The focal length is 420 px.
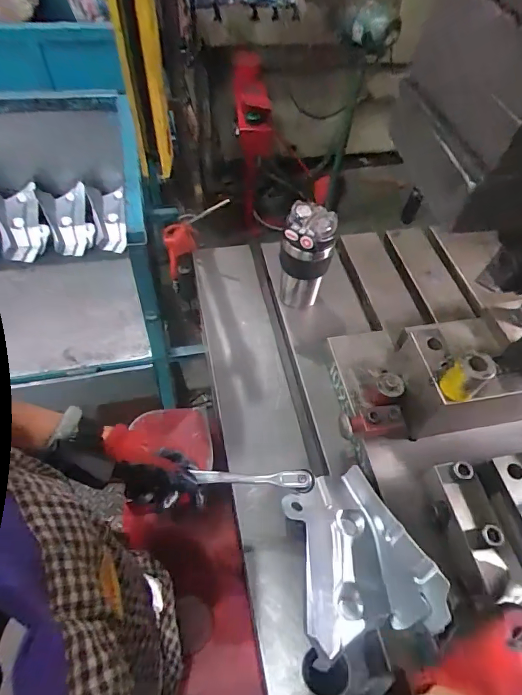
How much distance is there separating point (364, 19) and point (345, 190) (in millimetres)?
878

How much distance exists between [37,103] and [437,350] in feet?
3.474

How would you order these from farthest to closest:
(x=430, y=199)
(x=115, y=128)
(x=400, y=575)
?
(x=430, y=199), (x=115, y=128), (x=400, y=575)

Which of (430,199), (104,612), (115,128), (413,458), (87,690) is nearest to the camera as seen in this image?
(87,690)

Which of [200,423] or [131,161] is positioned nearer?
[200,423]

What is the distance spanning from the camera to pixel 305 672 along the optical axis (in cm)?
46.3

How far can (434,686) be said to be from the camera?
33.3 centimetres

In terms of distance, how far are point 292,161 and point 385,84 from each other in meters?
0.497

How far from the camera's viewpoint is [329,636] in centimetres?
42.9

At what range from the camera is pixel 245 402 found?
652 millimetres

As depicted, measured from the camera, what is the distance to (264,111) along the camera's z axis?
1402mm

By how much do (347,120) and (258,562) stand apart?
183.5 cm

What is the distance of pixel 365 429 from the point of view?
56.6 cm

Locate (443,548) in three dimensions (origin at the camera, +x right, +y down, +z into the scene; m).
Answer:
(0.214, 0.236, 0.490)

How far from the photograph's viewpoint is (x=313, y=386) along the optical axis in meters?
0.664

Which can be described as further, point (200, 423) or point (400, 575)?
point (200, 423)

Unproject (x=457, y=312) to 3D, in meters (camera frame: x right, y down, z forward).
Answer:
(0.345, -0.061, 0.735)

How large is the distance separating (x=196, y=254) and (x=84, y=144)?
0.579 meters

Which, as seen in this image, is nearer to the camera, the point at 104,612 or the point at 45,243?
the point at 104,612

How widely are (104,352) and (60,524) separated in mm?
833

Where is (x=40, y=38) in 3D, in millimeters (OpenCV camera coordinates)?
(-608, -851, 1150)

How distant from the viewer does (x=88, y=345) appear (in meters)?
1.058

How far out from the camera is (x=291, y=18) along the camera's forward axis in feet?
4.496
